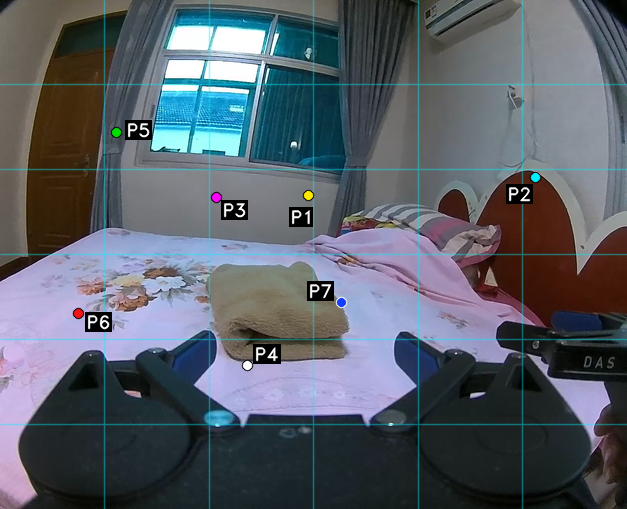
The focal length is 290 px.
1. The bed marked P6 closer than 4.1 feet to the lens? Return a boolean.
true
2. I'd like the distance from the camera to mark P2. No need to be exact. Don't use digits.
three feet
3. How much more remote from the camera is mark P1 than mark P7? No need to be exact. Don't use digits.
four feet
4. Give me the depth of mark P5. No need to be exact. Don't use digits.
five feet
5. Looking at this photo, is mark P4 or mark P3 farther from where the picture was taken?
mark P3
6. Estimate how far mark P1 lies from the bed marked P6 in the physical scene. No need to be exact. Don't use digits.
six feet
